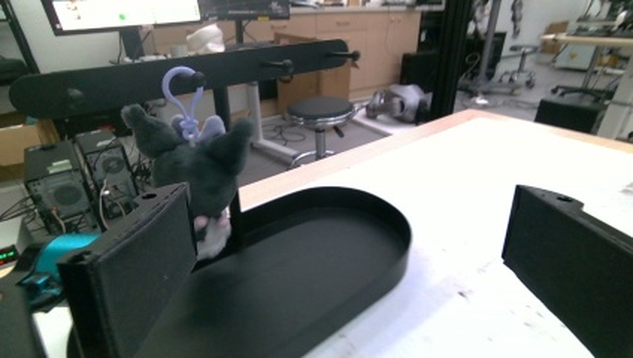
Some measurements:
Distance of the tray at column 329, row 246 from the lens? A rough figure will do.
34 cm
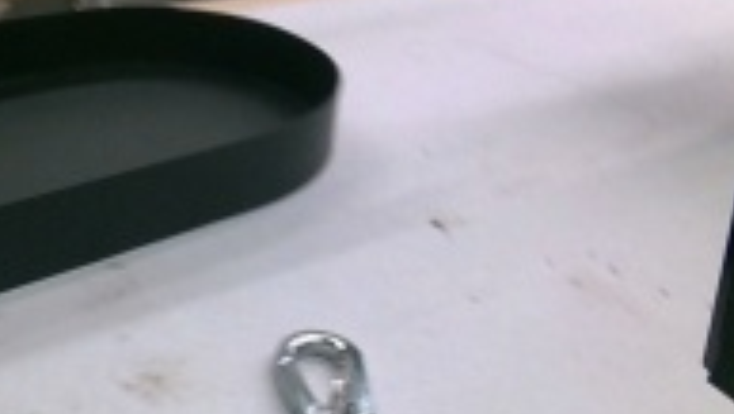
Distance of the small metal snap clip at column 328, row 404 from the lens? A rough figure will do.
21 cm
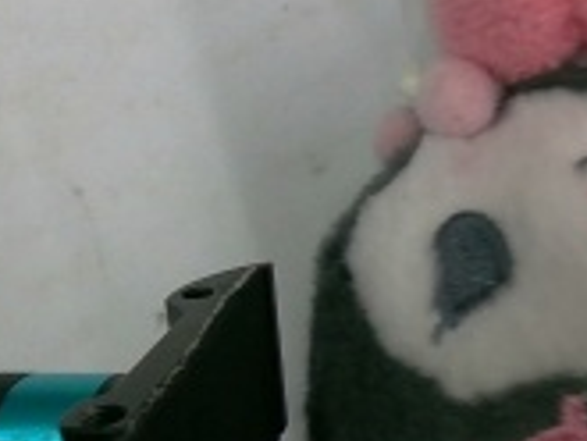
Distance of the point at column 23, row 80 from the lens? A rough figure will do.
15 cm
